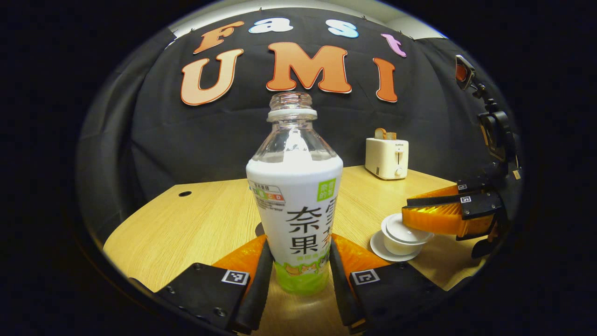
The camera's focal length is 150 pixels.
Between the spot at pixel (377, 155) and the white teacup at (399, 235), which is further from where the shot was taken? the spot at pixel (377, 155)
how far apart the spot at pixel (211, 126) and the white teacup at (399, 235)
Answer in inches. 24.5 inches
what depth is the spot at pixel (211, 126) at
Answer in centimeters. 47.4 centimeters
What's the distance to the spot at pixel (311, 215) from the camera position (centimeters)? 8.1 centimeters
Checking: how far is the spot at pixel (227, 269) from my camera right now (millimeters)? 71 millimeters
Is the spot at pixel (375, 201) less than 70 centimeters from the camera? yes
